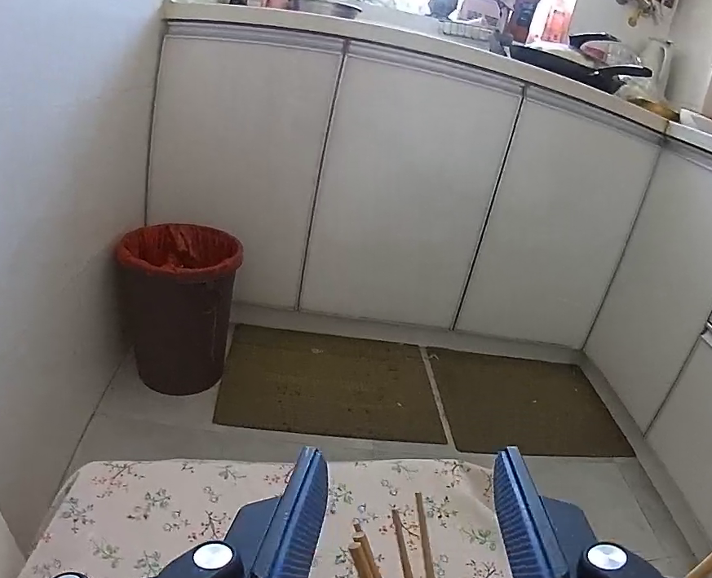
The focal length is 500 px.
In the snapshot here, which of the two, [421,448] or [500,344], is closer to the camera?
[421,448]

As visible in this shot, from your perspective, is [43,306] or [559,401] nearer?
[43,306]

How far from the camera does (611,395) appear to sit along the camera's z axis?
122.1 cm

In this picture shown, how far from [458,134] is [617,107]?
397 millimetres

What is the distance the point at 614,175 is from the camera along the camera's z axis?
1115mm

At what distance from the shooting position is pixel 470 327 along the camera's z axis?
1.32 m

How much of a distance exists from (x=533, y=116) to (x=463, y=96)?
0.17 m

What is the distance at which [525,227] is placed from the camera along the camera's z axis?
1.18 meters

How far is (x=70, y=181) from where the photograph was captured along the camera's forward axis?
0.71 metres

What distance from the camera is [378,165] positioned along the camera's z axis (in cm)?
110.4

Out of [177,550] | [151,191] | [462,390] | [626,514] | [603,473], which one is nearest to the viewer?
[177,550]

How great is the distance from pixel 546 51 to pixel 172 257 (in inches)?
41.53

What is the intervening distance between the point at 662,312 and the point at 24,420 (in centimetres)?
129.1

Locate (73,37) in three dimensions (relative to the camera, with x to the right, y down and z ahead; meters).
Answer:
(-0.423, -0.376, 0.590)

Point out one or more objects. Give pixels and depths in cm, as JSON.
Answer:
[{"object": "red liner", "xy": [180, 248], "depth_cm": 108.1}, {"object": "floral tablecloth", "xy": [152, 514], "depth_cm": 46.2}]

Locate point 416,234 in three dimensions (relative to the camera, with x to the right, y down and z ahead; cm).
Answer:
(14.1, -13.0, 118.4)

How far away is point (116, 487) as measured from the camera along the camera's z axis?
0.48 meters

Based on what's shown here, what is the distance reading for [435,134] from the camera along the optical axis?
1.07m
